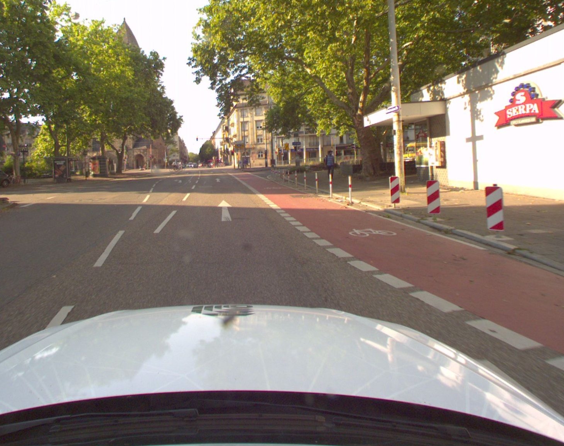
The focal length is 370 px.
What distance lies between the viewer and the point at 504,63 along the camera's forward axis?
1234 centimetres

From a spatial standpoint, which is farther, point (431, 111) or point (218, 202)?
point (431, 111)

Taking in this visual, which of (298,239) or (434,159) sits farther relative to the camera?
(434,159)

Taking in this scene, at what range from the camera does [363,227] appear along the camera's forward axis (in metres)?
8.69

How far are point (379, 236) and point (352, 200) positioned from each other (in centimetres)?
602

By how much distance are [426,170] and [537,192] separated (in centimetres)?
686

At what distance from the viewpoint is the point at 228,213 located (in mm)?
10533

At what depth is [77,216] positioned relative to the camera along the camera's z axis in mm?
9960

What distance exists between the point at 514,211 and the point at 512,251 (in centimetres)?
371

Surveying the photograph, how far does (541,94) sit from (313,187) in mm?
10440

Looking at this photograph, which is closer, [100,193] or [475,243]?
[475,243]

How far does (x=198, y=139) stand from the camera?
213 ft

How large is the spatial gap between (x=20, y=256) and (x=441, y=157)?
15719 mm

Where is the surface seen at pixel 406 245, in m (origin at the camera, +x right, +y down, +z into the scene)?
(2.03, 0.31, 7.02)

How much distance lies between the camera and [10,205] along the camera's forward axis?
13.1 meters

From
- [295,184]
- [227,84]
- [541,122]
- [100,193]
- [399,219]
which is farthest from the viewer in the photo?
[227,84]

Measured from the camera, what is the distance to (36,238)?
7.10 m

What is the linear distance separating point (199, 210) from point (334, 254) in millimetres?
5887

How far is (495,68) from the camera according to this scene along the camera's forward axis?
12.8 meters

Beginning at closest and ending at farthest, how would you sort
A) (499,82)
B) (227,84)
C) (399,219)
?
1. (399,219)
2. (499,82)
3. (227,84)

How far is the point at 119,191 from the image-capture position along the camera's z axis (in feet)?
60.9

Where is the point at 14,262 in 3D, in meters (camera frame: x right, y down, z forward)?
(-4.14, 0.63, 5.30)

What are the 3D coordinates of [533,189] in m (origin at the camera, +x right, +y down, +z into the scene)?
(7.01, -1.08, 12.15)
